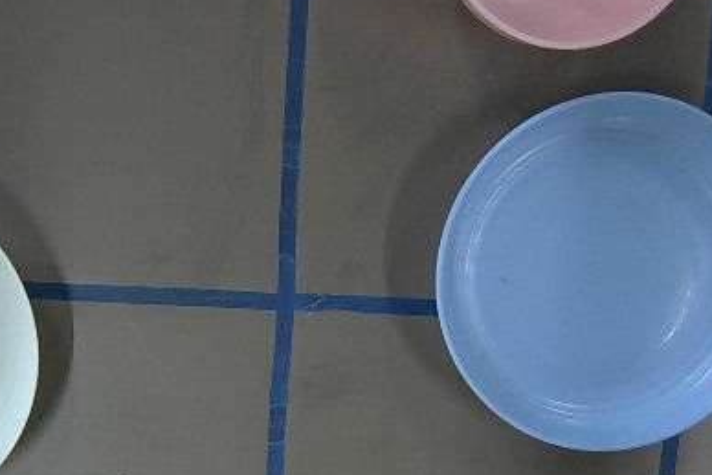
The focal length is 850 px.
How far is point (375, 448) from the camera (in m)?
0.511
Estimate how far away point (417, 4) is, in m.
0.473
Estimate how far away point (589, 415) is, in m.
0.502
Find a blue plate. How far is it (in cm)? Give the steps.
Position in the image: (613, 270)
Edge pixels: (612, 92), (612, 450)
Apparent size = 450 − 92 = 358 px
Physical size ≈ 20.1 cm
Distance = focal length × physical size / apparent size = 850 × 20.1 / 358 = 47.7 cm
